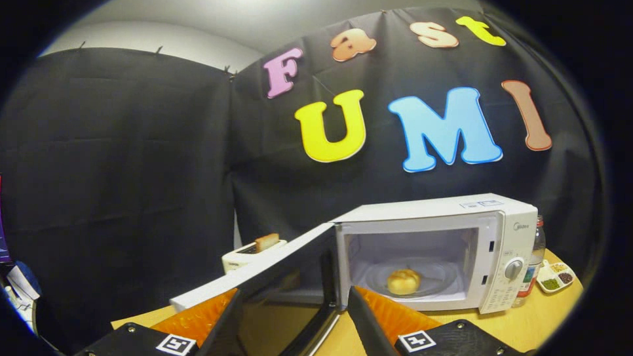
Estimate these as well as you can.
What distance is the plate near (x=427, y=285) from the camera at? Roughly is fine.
37 cm.
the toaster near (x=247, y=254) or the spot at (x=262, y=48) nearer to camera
The toaster near (x=247, y=254).
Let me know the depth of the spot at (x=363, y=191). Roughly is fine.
72 cm.
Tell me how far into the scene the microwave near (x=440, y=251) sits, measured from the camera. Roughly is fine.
49 cm.
